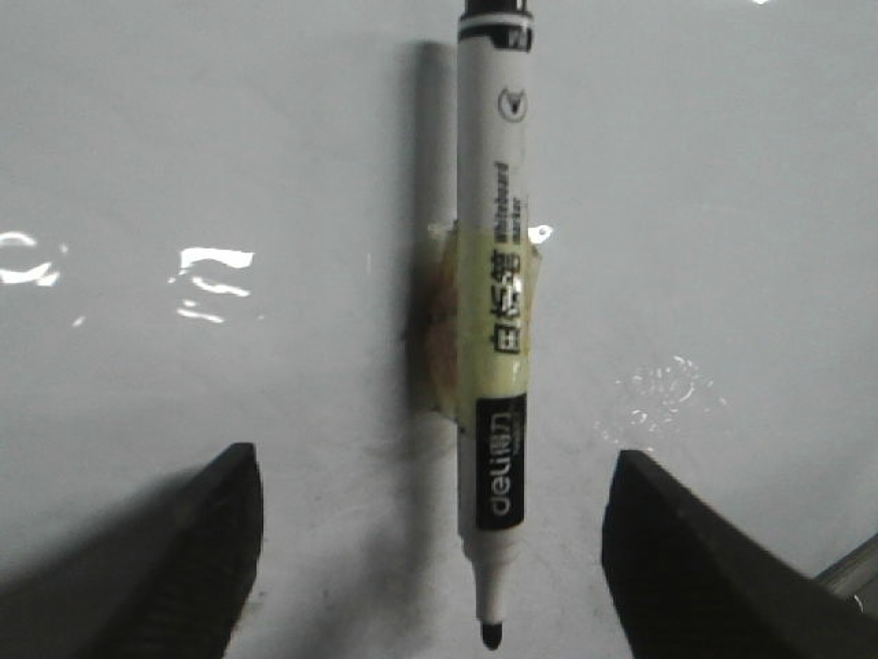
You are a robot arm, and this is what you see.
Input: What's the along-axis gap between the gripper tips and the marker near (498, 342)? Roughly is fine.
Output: 2 centimeters
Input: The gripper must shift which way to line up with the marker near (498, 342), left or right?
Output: right
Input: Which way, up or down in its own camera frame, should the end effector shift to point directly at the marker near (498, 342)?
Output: up
